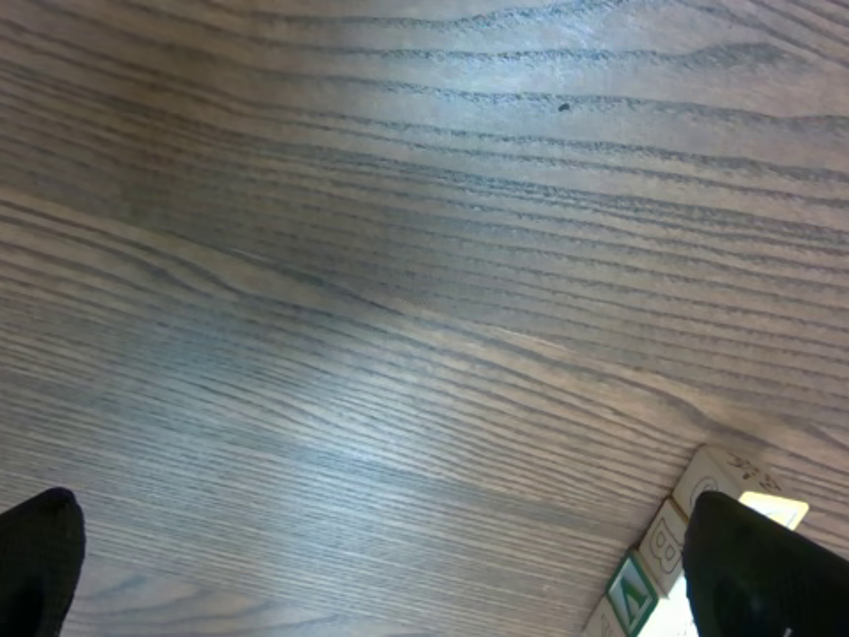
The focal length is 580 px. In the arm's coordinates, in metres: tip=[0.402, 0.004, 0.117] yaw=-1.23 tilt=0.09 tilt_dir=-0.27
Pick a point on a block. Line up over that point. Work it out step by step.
Block: pixel (724, 471)
Where the gripper would land: (356, 286)
Gap right in the image ≈ 0.147 m
Gap up in the image ≈ -0.076 m
Image right, in the arm's axes = (cos(yaw), sin(yaw)) = (cos(-1.23), sin(-1.23)) = (0.334, -0.942)
Image up, in the arm's axes = (-sin(yaw), cos(yaw)) = (0.942, 0.334)
Move = gap right · image right + gap up · image up = 0.147 · (0.334, -0.942) + (-0.076) · (0.942, 0.334) = (-0.022, -0.164) m
New position = tip + move = (0.402, 0.004) + (-0.022, -0.164) = (0.380, -0.160) m
Distance to move = √((-0.022)² + (-0.164)²) = 0.165 m
Lined up already (within 0.02 m)? 0.165 ≥ 0.02, so no
